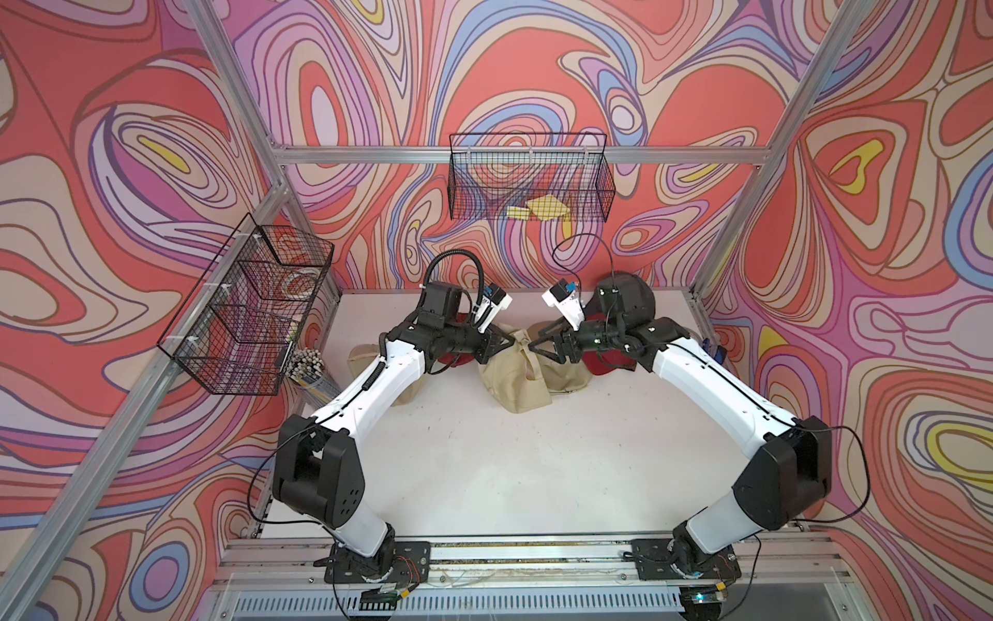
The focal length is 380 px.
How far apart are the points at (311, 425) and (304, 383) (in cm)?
43.6
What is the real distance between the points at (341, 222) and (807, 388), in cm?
122.3
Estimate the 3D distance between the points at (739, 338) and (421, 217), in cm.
95.8
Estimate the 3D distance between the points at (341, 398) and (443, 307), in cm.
23.2
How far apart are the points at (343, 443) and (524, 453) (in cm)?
54.1
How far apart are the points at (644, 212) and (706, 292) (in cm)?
38.0
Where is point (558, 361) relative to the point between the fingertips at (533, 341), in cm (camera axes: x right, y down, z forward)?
4.0, 3.6, -6.0
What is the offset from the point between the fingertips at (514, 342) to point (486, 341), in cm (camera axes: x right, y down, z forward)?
-5.6, -0.5, -9.1
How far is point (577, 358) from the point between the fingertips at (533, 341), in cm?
10.8
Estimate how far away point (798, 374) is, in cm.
85.1
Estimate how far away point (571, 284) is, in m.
0.685
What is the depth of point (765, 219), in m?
0.976
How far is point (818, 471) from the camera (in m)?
0.452
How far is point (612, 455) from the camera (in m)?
0.898
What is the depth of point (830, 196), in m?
0.765
